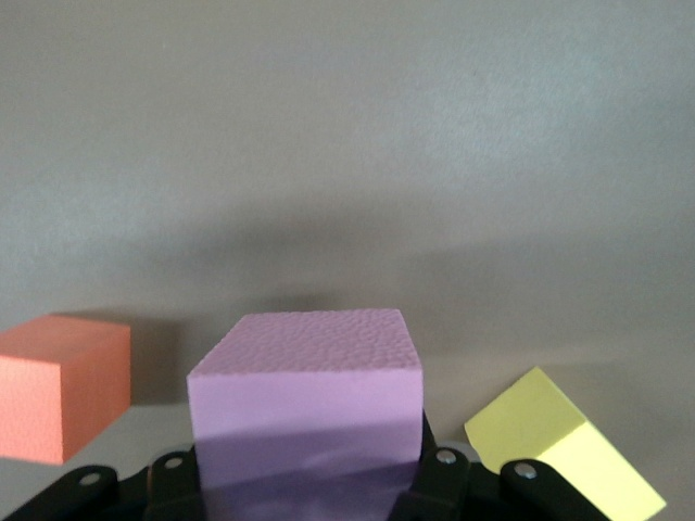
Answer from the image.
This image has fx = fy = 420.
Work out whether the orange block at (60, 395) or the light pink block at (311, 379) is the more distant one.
orange block

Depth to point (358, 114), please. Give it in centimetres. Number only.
23.4

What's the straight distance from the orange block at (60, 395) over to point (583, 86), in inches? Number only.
12.7

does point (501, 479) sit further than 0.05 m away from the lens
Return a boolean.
true

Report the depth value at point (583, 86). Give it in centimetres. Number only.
22.2

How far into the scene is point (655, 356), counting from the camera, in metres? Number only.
0.247

